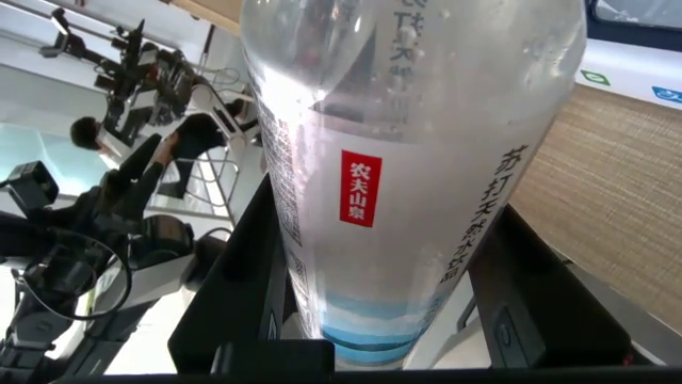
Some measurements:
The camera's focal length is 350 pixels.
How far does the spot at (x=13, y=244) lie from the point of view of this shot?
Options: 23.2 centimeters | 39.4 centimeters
39.4 centimeters
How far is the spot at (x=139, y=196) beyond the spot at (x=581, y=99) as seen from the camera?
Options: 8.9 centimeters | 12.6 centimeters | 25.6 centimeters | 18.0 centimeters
18.0 centimeters
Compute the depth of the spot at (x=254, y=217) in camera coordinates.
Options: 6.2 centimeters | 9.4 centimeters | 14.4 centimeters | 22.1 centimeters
9.4 centimeters
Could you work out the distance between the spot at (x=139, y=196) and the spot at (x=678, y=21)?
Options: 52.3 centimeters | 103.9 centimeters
52.3 centimeters
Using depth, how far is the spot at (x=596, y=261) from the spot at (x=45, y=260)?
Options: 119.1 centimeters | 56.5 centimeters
56.5 centimeters
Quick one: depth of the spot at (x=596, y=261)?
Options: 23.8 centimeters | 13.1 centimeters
23.8 centimeters
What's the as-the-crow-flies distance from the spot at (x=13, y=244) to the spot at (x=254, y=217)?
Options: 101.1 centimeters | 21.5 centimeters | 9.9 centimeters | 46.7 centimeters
46.7 centimeters
